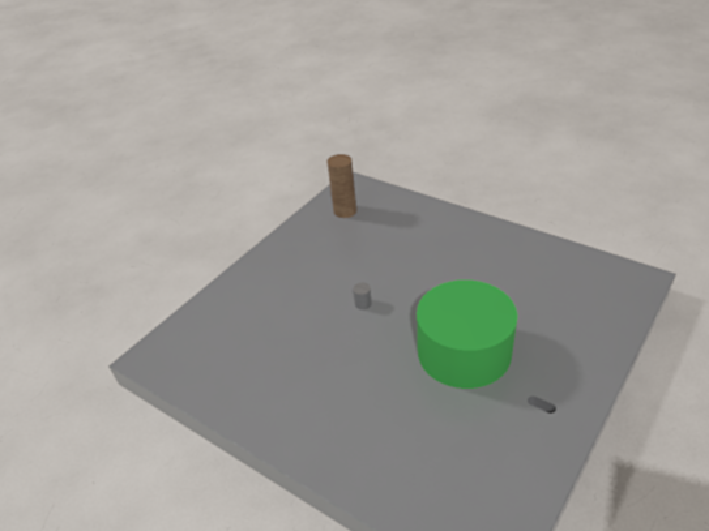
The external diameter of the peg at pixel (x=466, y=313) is 4cm.
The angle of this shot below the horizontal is 40°.
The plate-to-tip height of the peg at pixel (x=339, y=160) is 3cm.
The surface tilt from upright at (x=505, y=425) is 90°.
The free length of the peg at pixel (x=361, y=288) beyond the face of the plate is 1cm.
